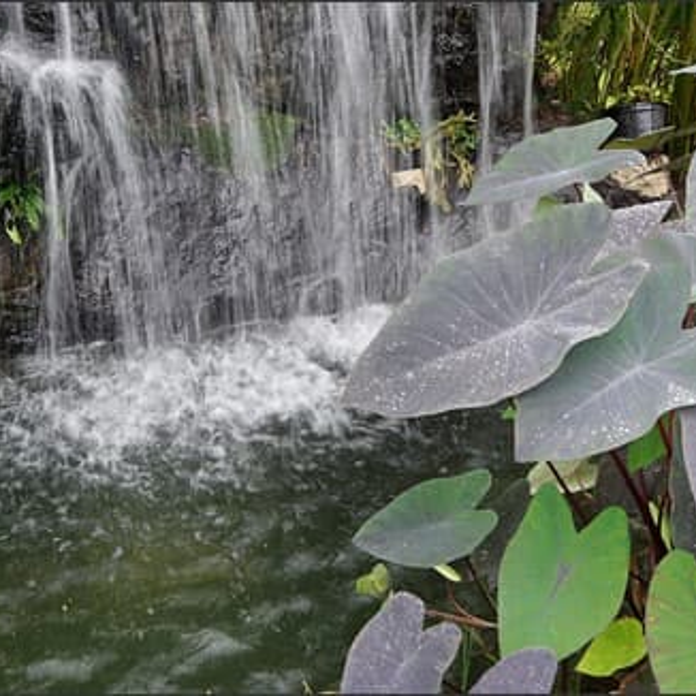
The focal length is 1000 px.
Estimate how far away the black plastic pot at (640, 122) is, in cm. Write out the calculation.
Edges: (605, 116), (666, 104)
Real size ≈ 23.3 cm
Size in pixels = √((666 − 605)² + (116 − 104)²) = 62 px
Depth = focal length × real size / size in pixels = 1000 × 23.3 / 62 = 375.8 cm
